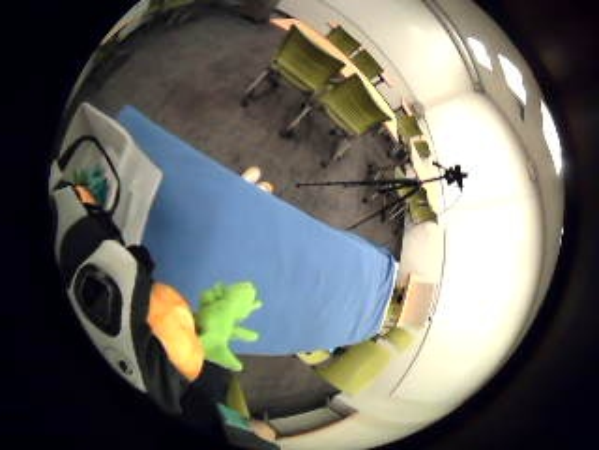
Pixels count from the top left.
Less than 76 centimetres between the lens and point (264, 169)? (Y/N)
N
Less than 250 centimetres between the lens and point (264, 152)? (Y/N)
Y
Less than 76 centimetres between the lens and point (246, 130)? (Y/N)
N
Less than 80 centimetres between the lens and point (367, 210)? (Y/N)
N
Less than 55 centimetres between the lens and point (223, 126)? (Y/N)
N
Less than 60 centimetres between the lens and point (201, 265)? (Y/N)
Y
